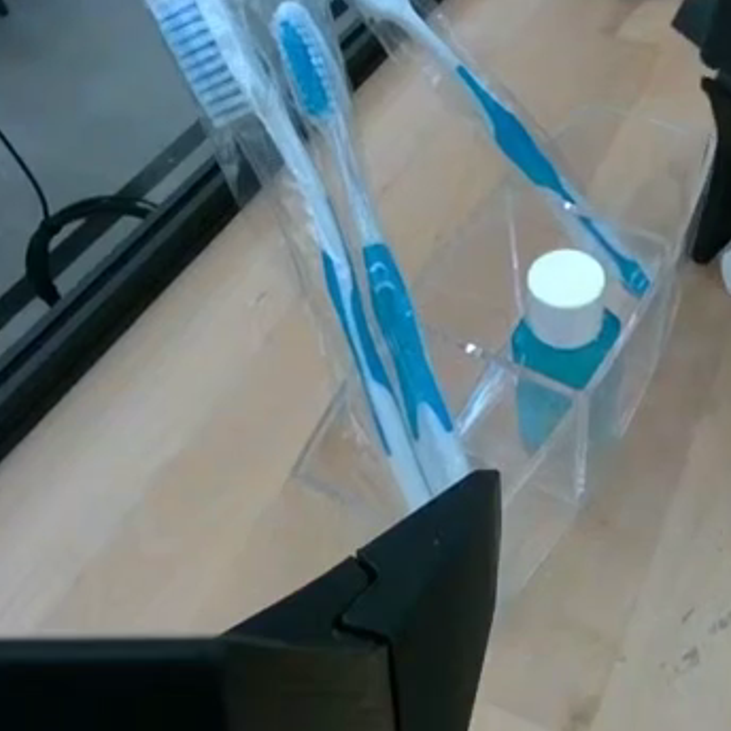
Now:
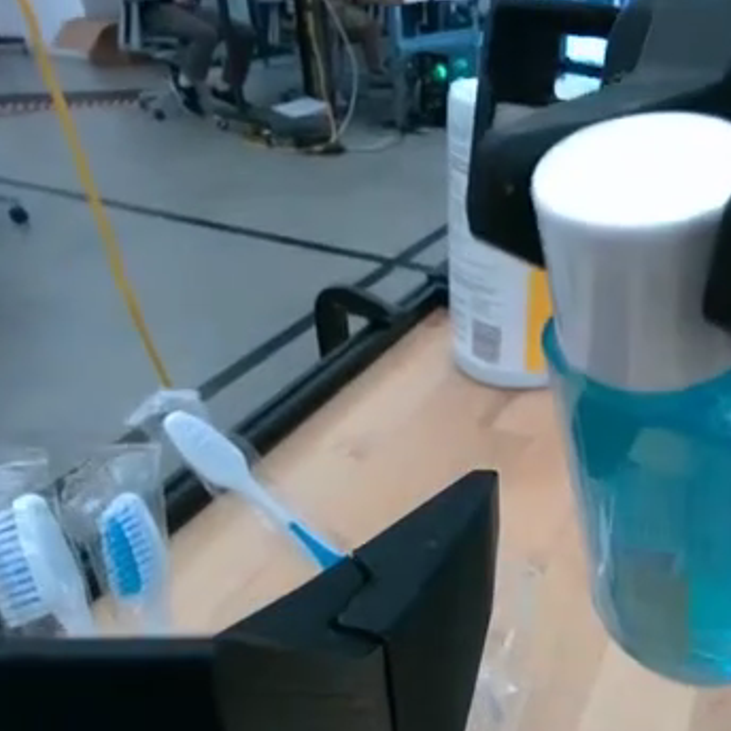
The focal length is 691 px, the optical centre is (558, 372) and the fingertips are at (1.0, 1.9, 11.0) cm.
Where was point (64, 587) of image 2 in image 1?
[263, 88]
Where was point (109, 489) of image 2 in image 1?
out of view
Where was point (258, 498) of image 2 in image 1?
[422, 34]
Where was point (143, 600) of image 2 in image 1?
[334, 119]
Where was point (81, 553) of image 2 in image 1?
[263, 65]
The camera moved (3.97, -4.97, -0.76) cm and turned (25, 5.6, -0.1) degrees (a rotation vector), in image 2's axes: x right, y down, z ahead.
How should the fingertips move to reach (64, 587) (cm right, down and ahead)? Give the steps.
Match in image 1: (263, 88)
Lens distortion: small
Corrected for the turn = (263, 88) rotated by (-25, -5.6, 0.1) degrees = (206, 398)
Shift in y = 398 − 587 = -189 px
Pixels from centre = 398 − 372 = 26 px
Depth = (focal length × move down − pixels from centre × move ahead) ÷ shift = (691 × (-4.97) − 26 × (-0.76)) ÷ (-189) = (-3434.27 − (-19.76)) ÷ (-189) = -3414.51 ÷ (-189) = 18.1 cm
Right of the camera ≈ -13.1 cm
Down from the camera ≈ 5.7 cm
From the fingertips = (right, down, depth) − fingertips = (-13.1, 5.7, 18.1) − (1.0, 1.9, 11.0) = (-14.1, 3.8, 7.1) cm
Between the fingers? no
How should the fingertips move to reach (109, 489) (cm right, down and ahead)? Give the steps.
Match in image 1: out of view, so can't triangulate
Depth ≈ 19.2 cm
Right of the camera = (x − centre x) × depth ÷ focal length = (109 − 558) × 19.2 ÷ 691 = -12.5 cm
Down from the camera = (y − centre y) × depth ÷ focal length = (489 − 372) × 19.2 ÷ 691 = 3.3 cm
From the fingertips = (right, down, depth) − fingertips = (-12.5, 3.3, 19.2) − (1.0, 1.9, 11.0) = (-13.5, 1.4, 8.2) cm
Between the fingers? no
